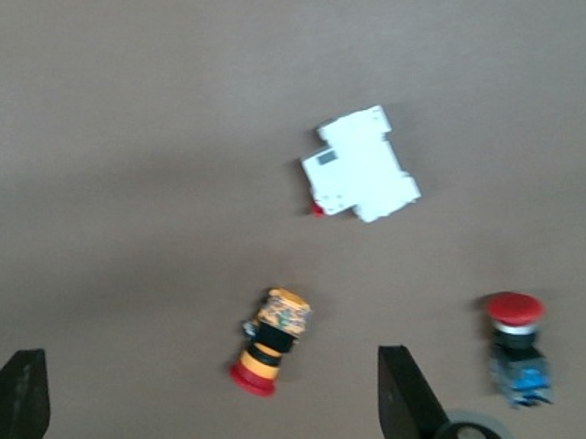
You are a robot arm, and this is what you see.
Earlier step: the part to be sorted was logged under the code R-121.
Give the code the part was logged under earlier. The part was logged under the code R-121.
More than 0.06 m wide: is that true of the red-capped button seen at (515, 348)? no
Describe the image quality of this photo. Slightly blurry, with dull, muted colours.
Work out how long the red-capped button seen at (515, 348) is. ~0.082 m
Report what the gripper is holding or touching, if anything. The gripper doesn't appear to be holding anything.
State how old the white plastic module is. Can't tell from the photo.
